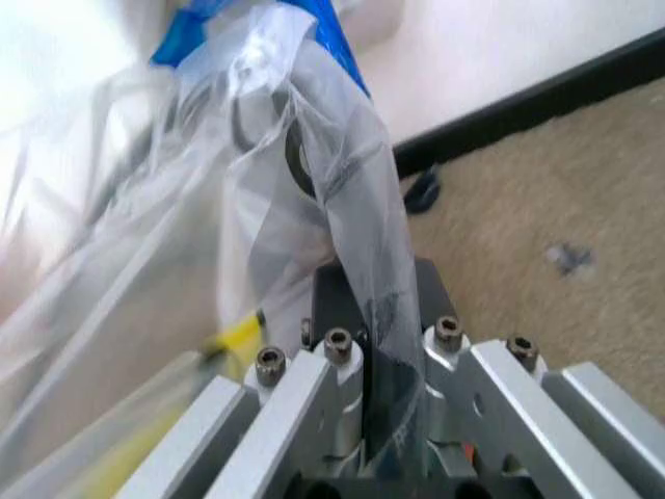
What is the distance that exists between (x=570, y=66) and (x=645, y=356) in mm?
251

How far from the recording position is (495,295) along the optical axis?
39.3cm

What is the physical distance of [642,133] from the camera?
1.227 feet

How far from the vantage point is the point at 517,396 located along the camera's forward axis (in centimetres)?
6.8

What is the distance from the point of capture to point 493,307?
0.389 metres

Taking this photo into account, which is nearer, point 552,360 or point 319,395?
point 319,395

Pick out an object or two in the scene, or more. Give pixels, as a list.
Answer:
- bag (343, 208)

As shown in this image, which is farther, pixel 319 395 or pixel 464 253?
pixel 464 253

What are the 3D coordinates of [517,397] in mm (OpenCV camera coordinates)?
(38, 22, 67)

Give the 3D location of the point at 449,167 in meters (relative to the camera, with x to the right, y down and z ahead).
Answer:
(0.171, -0.089, 0.479)

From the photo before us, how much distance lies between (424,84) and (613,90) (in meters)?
0.222

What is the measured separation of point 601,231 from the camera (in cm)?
36.1

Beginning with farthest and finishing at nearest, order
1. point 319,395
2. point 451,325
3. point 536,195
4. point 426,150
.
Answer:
point 426,150 → point 536,195 → point 451,325 → point 319,395

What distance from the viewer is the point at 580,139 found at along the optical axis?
405mm

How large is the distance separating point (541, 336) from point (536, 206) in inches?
4.83

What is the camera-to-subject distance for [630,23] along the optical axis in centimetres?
35.8

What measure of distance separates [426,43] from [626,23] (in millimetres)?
207

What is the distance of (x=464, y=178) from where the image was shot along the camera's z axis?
0.462 meters
